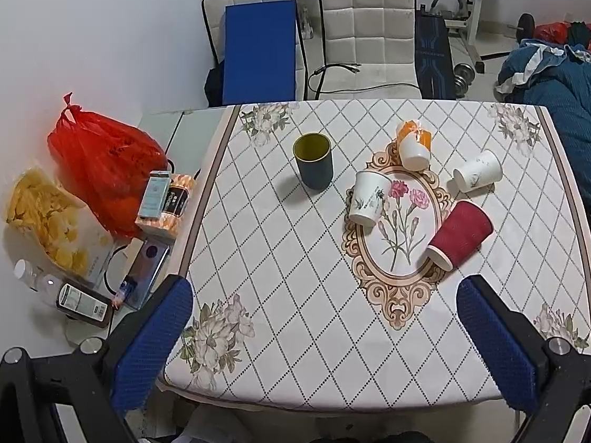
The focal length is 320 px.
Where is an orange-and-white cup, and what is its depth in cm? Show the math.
Location: (412, 139)
Edge pixels: (413, 121), (413, 171)
Span in pixels = 171 - 121 = 50 px
Real span ≈ 10.3 cm
Depth = focal length · real span / span in pixels = 320 · 10.3 / 50 = 65.9 cm
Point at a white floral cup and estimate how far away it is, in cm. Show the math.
Location: (371, 189)
Edge pixels: (363, 225), (375, 171)
Span in pixels = √((375 - 363)² + (225 - 171)²) = 55 px
Real span ≈ 10.3 cm
Depth = focal length · real span / span in pixels = 320 · 10.3 / 55 = 59.9 cm
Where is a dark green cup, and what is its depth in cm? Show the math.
Location: (313, 148)
Edge pixels: (310, 133), (315, 190)
Span in pixels = √((315 - 310)² + (190 - 133)²) = 57 px
Real span ≈ 11.7 cm
Depth = focal length · real span / span in pixels = 320 · 11.7 / 57 = 65.7 cm
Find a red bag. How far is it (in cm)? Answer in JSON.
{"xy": [107, 158], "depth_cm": 58.2}
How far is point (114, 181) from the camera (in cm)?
59.4
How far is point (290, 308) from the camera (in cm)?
53.6
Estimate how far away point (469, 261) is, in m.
0.55
